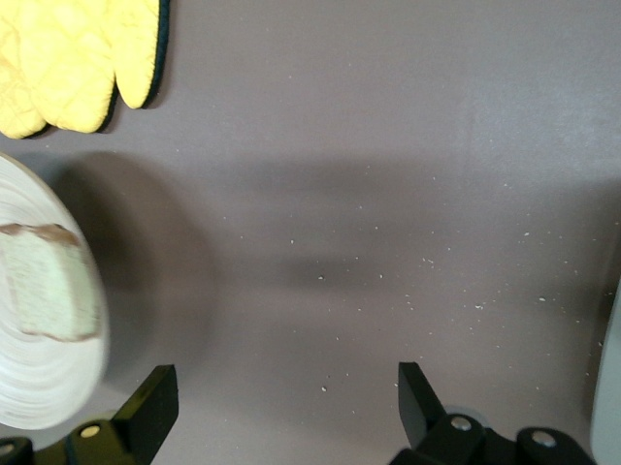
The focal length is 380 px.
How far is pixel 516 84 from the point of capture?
10.79 inches

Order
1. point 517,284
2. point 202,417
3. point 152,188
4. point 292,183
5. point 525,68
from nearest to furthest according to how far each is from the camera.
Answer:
point 525,68 < point 517,284 < point 292,183 < point 152,188 < point 202,417

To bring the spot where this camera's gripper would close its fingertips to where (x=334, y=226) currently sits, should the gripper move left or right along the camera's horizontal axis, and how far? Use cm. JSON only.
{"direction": "right", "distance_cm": 3.0}

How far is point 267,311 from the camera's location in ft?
1.259

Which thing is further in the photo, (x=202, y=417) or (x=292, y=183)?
(x=202, y=417)

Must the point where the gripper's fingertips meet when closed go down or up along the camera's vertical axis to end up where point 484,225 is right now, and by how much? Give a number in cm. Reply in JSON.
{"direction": "up", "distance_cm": 6.7}

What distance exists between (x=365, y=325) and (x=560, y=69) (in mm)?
255

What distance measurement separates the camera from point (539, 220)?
28.6 cm

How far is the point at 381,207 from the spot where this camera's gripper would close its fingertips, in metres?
0.194

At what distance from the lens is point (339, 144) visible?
327 mm

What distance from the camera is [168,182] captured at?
39.5 centimetres

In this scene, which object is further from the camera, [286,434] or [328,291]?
[286,434]

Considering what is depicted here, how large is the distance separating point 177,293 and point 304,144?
221 mm

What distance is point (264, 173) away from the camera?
0.356 m

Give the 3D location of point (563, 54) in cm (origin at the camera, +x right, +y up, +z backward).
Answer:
(17.6, 12.6, -26.1)

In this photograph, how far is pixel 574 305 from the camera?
0.289 m

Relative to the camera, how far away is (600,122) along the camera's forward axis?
26.2 centimetres

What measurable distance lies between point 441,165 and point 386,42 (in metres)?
0.108

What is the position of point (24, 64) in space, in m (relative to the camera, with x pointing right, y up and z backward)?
(-0.306, 0.180, -0.395)

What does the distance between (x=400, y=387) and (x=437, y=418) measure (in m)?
0.036

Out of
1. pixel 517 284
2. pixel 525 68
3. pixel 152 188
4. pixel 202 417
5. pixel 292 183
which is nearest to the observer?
pixel 525 68

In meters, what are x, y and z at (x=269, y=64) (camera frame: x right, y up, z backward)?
(-0.039, 0.152, -0.335)

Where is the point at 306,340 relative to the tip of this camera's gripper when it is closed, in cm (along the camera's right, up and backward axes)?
(0.4, -4.7, -21.2)

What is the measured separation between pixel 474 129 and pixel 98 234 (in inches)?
16.47

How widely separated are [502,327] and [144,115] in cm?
39.9

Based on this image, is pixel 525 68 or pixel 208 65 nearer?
pixel 525 68

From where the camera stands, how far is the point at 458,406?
335 mm
